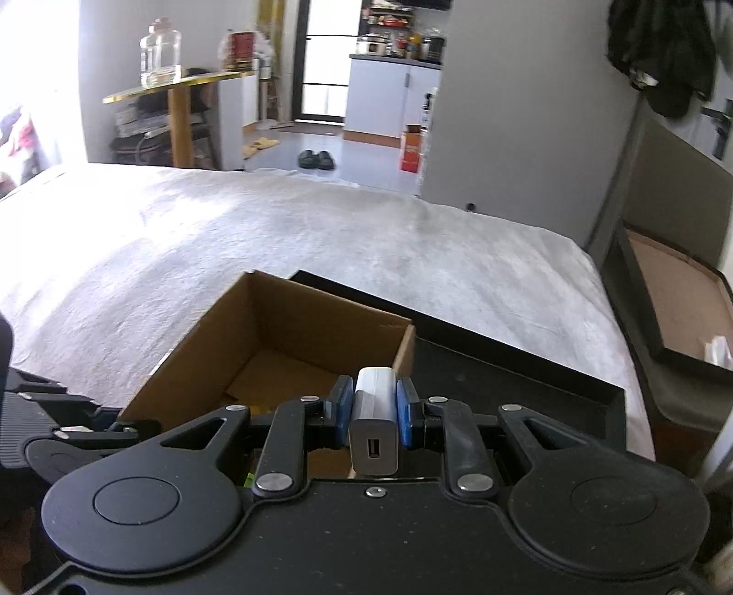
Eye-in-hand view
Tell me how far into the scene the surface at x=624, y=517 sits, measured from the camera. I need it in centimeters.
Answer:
3.8 cm
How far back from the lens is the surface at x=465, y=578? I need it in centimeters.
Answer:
3.4 cm
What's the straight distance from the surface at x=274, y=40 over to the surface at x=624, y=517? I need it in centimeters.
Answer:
320.1 cm
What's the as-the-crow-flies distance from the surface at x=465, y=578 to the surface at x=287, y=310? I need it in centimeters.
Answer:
23.9 cm
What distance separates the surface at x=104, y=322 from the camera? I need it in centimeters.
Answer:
29.2 cm
